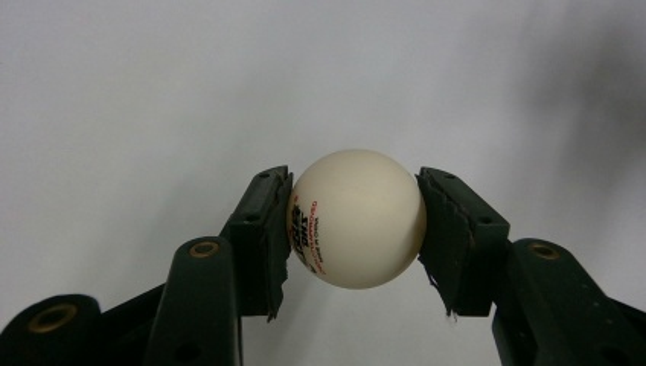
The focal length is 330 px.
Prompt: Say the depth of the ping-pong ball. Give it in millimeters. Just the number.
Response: 72

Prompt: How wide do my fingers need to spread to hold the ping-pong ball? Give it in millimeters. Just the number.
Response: 33

